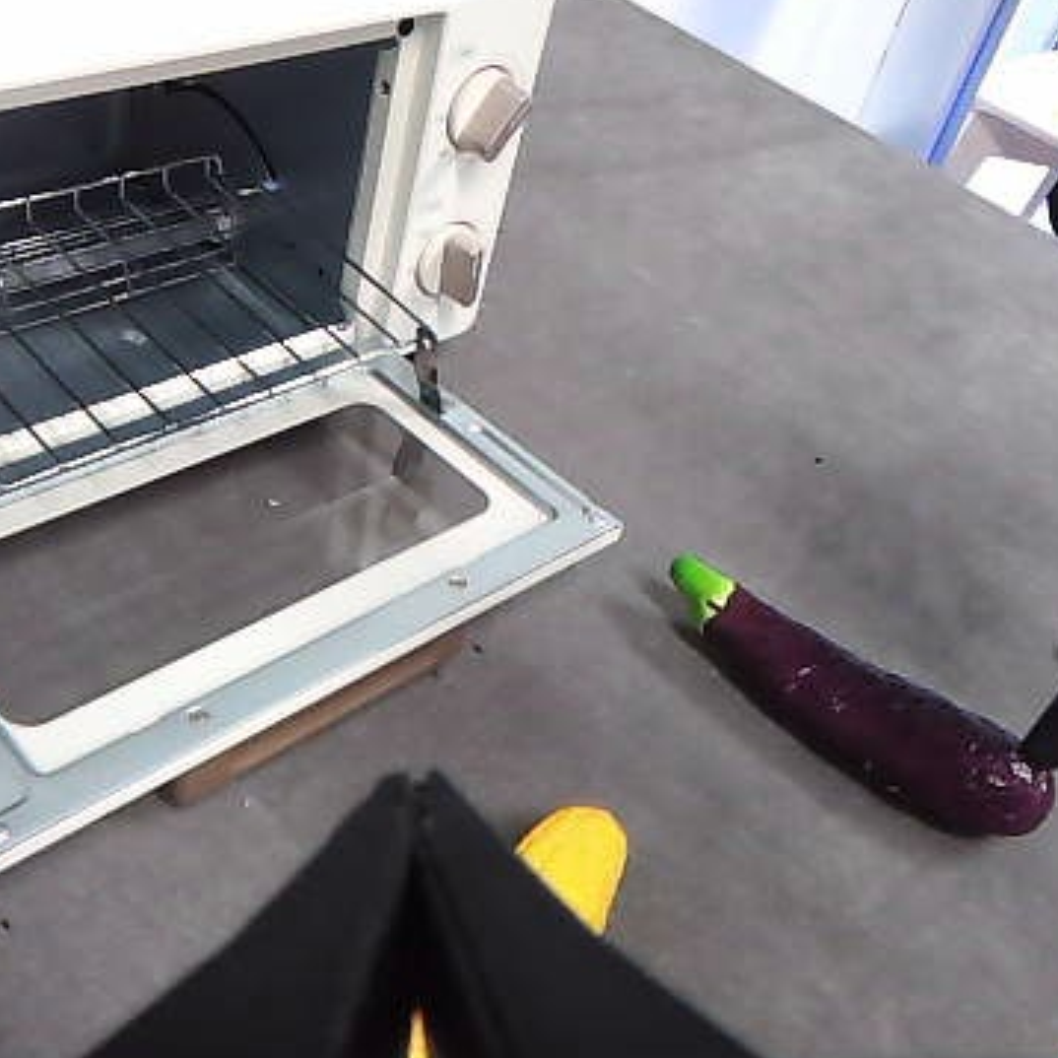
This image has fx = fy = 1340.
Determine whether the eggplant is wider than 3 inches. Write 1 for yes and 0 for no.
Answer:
0
